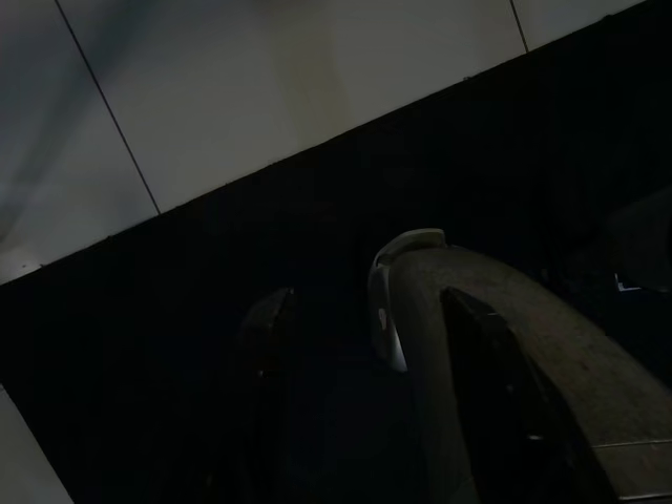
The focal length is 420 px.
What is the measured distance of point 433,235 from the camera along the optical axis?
0.408m

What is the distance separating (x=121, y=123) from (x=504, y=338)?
54.7cm

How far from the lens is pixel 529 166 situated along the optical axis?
0.495 m

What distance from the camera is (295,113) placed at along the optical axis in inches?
19.42

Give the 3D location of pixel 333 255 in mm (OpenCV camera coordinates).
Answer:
(-4, 3, 510)

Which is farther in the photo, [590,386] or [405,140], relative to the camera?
[405,140]

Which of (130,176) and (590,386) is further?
(130,176)

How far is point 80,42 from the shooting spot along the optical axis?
0.495 meters

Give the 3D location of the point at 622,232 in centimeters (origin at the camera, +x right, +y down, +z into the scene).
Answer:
(30.4, -2.2, 44.2)

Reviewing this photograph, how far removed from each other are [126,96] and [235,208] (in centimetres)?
19.1

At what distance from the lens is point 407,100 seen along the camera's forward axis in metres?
0.489

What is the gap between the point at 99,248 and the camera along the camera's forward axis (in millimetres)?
510

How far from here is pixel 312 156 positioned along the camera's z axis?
1.642ft

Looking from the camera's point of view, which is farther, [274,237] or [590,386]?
[274,237]

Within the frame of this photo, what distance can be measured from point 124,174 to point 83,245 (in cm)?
10.4

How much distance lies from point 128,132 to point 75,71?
0.308ft

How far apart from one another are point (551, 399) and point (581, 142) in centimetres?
51.3

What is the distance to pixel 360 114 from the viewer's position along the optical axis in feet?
1.615

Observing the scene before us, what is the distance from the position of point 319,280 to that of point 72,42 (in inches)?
16.16

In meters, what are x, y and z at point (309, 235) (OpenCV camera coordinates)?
(-0.034, -0.021, 0.508)

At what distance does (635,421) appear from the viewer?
9.9 cm
